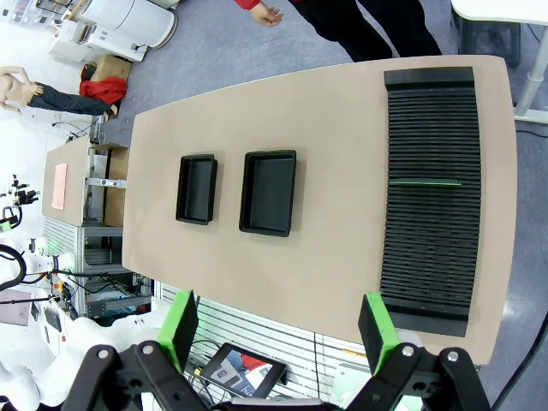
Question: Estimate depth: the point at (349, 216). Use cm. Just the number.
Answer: 61.0

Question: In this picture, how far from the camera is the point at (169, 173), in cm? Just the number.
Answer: 93.4

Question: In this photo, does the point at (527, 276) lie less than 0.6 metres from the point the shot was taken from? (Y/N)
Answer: N.

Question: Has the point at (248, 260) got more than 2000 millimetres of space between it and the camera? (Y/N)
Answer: N.

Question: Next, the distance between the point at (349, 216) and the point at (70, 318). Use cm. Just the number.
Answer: 203.7

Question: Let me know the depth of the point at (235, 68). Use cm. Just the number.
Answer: 194.8

